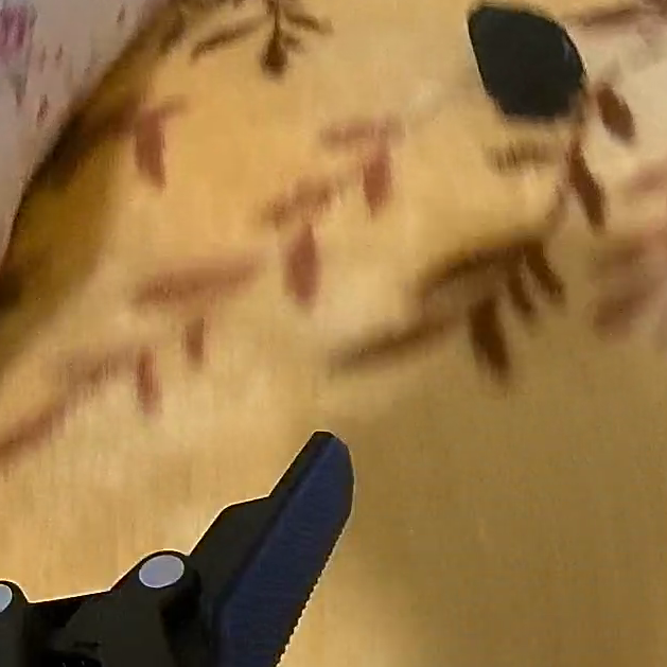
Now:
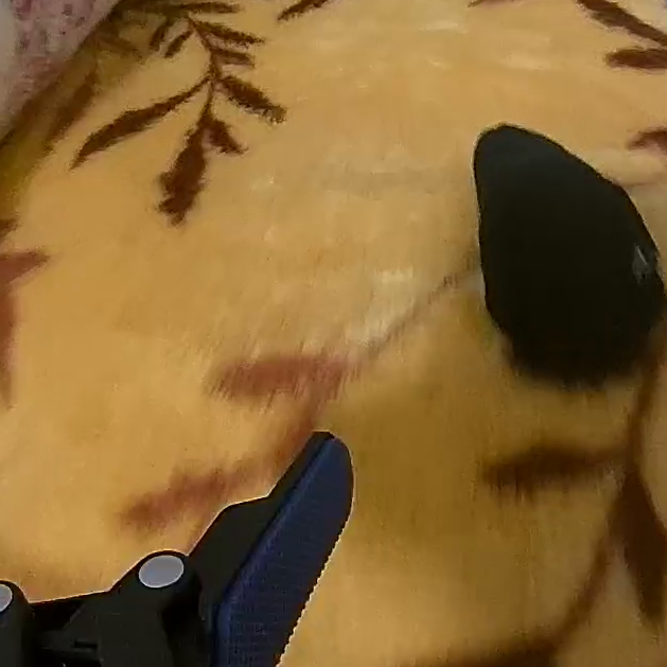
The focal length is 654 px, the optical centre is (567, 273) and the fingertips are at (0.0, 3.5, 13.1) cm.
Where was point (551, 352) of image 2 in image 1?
[523, 108]
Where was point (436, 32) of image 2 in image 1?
out of view
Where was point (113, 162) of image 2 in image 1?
[220, 54]
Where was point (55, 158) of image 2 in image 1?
[173, 57]
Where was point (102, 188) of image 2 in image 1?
[216, 67]
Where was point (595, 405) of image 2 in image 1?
[551, 129]
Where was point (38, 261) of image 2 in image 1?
[175, 108]
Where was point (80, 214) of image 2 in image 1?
[204, 80]
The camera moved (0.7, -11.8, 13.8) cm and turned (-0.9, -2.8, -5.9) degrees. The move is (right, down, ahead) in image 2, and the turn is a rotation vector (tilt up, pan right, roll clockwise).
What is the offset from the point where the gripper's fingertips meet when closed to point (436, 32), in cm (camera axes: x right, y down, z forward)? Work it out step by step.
In image 1: out of view, so can't triangulate
Estimated depth ≈ 32.6 cm
Right of the camera ≈ -7.0 cm
Down from the camera ≈ -12.8 cm
Offset = (right, down, depth) - fingertips = (-7.0, -12.8, 32.6) - (0.0, 3.5, 13.1) = (-7.0, -16.3, 19.5) cm
Between the fingers? no
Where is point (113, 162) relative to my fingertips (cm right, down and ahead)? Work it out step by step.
In image 1: (220, 54)
Lens distortion: too large to triangulate
Estimated depth ≈ 23.2 cm
Right of the camera ≈ -19.8 cm
Down from the camera ≈ -4.8 cm
Offset = (right, down, depth) - fingertips = (-19.8, -4.8, 23.2) - (0.0, 3.5, 13.1) = (-19.8, -8.3, 10.1) cm
Between the fingers? no
